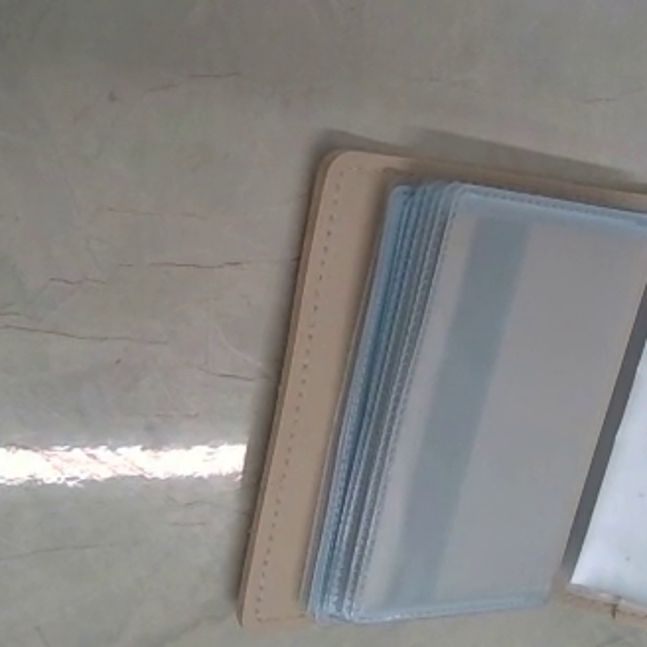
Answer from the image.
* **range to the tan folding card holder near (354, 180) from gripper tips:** 0.076 metres.
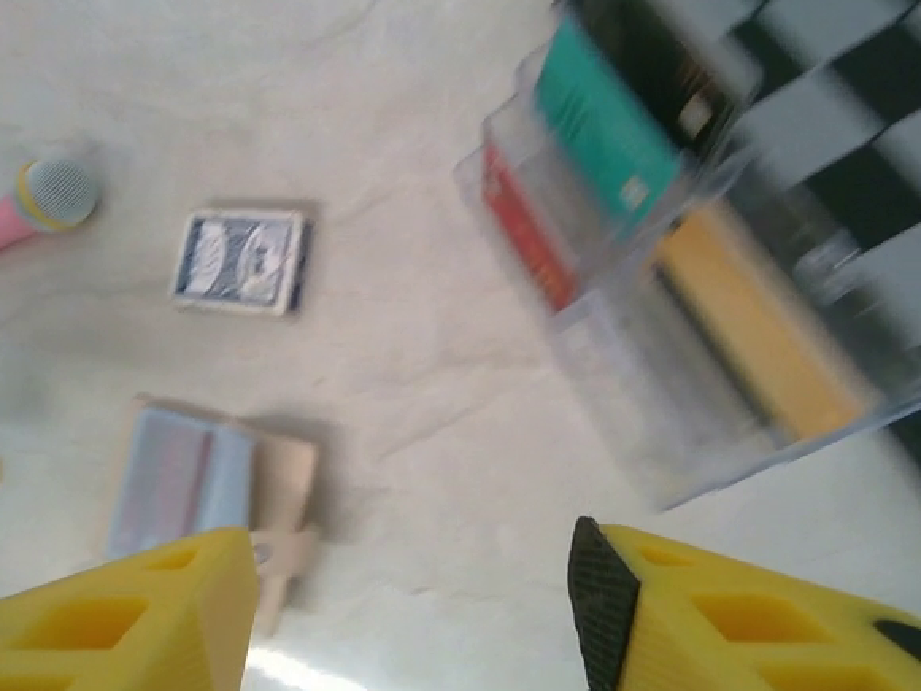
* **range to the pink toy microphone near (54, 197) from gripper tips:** 0.441 metres.
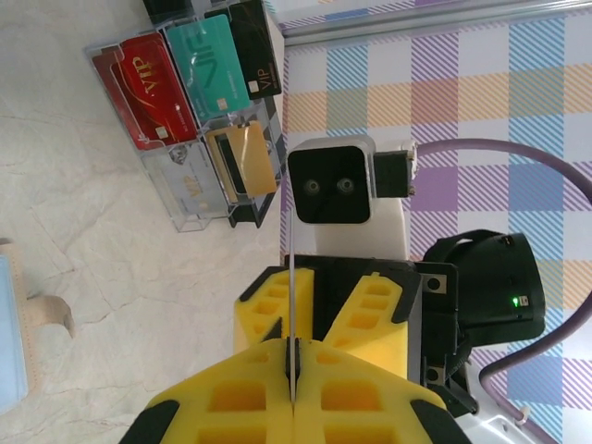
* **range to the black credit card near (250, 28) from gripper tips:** 0.323 metres.
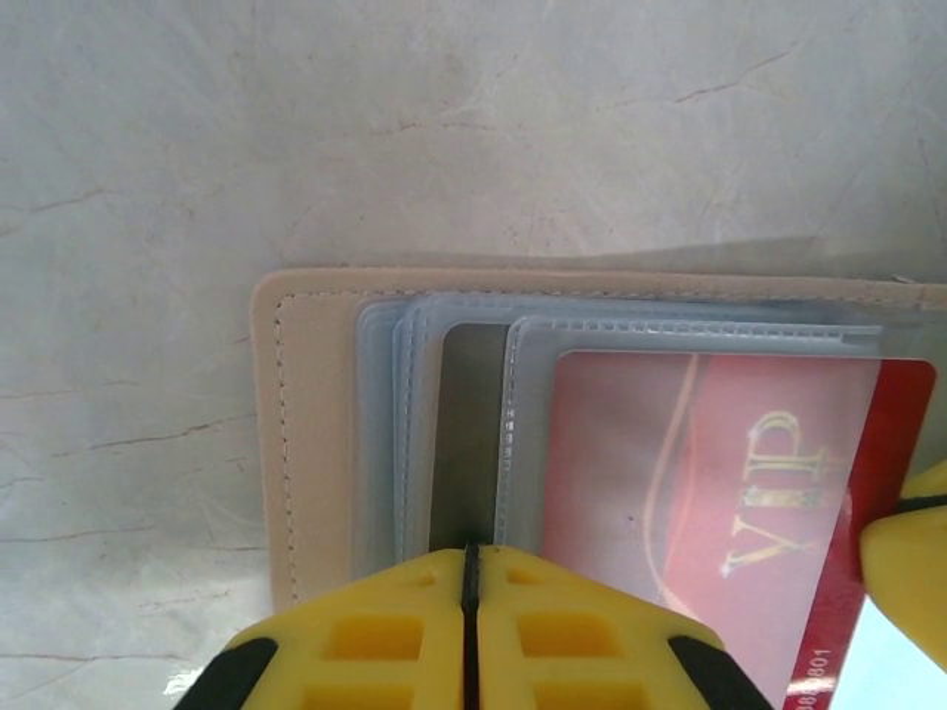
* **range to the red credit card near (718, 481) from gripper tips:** 0.041 metres.
